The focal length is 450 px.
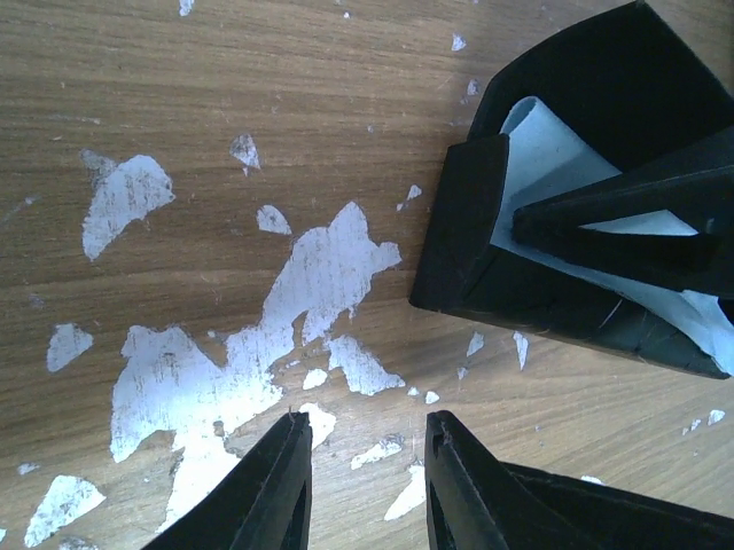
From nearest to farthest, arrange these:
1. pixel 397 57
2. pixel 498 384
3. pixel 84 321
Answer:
pixel 84 321 → pixel 397 57 → pixel 498 384

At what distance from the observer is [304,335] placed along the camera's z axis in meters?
0.130

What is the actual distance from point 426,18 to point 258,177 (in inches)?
2.98

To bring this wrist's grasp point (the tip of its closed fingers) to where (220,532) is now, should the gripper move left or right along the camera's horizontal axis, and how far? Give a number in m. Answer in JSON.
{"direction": "left", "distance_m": 0.018}

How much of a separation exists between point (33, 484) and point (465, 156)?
14.0cm

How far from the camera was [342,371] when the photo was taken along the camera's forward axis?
137 mm

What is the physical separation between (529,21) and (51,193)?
6.37 inches

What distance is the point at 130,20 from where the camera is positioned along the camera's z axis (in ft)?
0.337

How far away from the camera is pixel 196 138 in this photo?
11.2 centimetres

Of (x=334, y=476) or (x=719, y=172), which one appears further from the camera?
(x=334, y=476)

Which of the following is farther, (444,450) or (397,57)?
(397,57)

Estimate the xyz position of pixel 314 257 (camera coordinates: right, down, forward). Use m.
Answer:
(-0.015, -0.006, 0.130)

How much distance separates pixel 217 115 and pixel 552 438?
17.5 cm

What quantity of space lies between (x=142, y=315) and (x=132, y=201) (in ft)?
0.091

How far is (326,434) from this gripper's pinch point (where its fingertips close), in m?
0.045

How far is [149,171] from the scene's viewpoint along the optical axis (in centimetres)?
10.7

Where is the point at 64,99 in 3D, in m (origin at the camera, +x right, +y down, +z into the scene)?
(-0.066, -0.040, 0.098)

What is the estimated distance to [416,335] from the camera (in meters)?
0.149

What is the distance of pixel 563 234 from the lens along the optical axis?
0.461ft

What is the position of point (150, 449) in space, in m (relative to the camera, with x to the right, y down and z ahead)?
(-0.054, 0.043, 0.113)

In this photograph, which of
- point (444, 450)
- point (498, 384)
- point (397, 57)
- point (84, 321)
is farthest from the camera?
point (498, 384)

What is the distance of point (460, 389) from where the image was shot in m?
0.160

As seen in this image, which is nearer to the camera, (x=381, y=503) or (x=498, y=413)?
(x=381, y=503)

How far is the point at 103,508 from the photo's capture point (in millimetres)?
109

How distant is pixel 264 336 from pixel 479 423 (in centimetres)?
9.0

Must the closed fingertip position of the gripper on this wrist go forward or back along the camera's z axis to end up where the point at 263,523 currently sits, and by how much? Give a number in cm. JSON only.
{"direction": "back", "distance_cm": 3.3}

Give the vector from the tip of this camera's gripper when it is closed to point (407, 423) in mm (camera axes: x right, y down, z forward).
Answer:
(13, 14, 55)
